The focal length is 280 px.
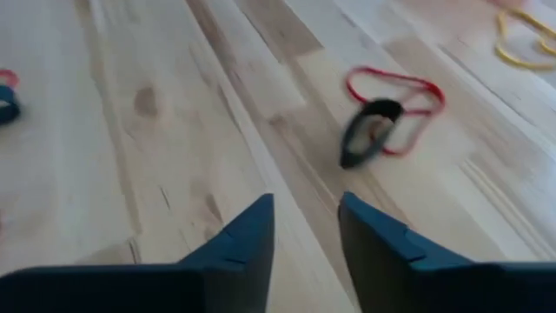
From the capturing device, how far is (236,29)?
259mm

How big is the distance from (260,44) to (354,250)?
0.209m

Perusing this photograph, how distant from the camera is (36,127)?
0.664 ft

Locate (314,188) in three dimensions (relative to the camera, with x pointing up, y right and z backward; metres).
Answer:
(-0.020, 0.019, -0.176)

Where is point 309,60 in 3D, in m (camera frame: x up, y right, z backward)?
(0.080, 0.022, -0.236)

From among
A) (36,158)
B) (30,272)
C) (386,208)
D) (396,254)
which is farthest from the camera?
(36,158)

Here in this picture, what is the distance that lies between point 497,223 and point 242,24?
0.250 metres

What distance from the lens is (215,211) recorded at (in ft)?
0.553

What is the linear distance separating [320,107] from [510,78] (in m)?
0.156

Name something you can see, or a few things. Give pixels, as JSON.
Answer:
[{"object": "thin red band", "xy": [416, 112]}]

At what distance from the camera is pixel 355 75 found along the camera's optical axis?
227 mm

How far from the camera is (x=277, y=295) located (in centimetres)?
14.5

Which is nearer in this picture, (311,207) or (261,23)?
(311,207)

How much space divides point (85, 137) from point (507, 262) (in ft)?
0.901

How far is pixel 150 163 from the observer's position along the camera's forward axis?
186mm

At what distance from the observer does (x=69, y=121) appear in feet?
0.673

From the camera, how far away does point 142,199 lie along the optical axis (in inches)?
6.81

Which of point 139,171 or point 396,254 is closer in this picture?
point 396,254
